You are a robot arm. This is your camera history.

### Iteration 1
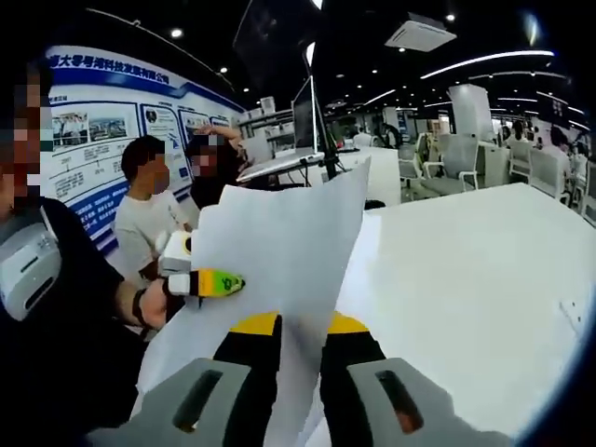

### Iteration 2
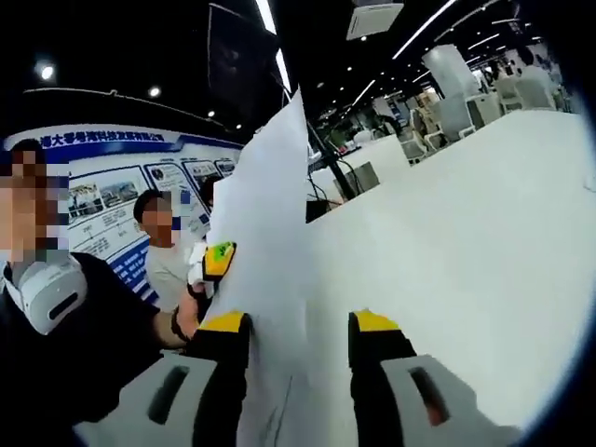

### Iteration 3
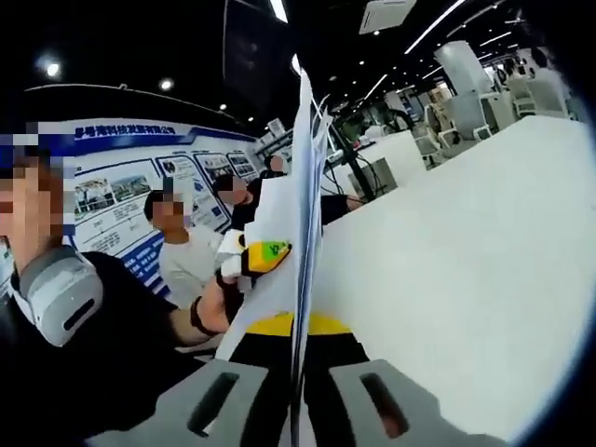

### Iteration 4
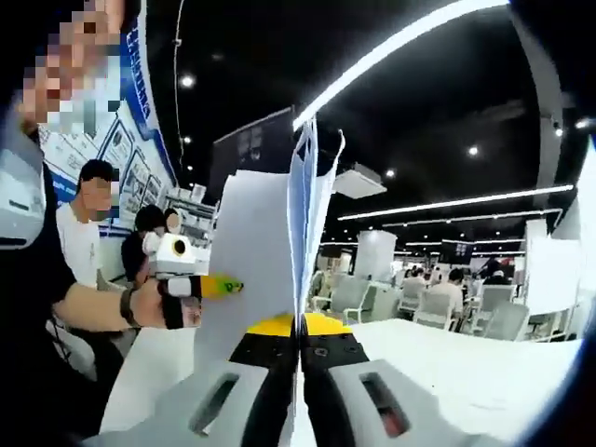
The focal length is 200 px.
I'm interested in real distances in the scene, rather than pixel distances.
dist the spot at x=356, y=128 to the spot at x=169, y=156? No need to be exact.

About 3796 mm.

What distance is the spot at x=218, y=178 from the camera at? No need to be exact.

The camera is 984 mm from the spot at x=218, y=178.

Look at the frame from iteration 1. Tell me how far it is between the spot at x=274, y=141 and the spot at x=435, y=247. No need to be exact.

Roughly 4905 mm in a straight line.

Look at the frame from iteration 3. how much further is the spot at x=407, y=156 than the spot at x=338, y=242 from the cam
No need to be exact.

The spot at x=407, y=156 is farther by 1233 mm.

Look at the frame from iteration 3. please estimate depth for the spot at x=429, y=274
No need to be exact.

It's roughly 183 mm from the lens.

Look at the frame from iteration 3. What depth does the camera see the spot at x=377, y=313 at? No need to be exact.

Somewhere near 185 mm.

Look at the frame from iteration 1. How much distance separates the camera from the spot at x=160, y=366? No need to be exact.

159 mm from the camera.

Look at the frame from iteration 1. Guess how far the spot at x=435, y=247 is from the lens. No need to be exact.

278 mm, roughly.

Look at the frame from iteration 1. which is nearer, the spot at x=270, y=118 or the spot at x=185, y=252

The spot at x=185, y=252 is the nearer one.

